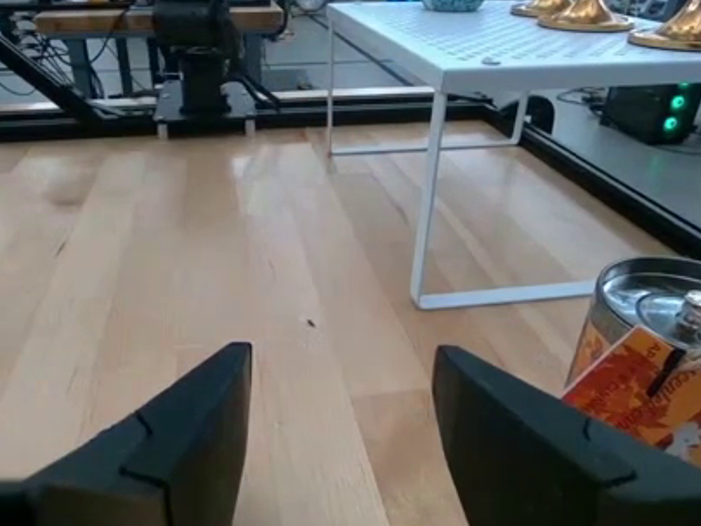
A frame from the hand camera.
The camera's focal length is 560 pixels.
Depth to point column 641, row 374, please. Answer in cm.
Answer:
About 20.9 cm
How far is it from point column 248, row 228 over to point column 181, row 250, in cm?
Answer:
About 6.3 cm
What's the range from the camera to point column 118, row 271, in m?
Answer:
About 0.399 m
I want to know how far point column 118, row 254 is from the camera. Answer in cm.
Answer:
About 42.1 cm
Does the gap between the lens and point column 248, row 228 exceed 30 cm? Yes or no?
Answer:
Yes
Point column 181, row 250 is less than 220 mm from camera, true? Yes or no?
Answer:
No
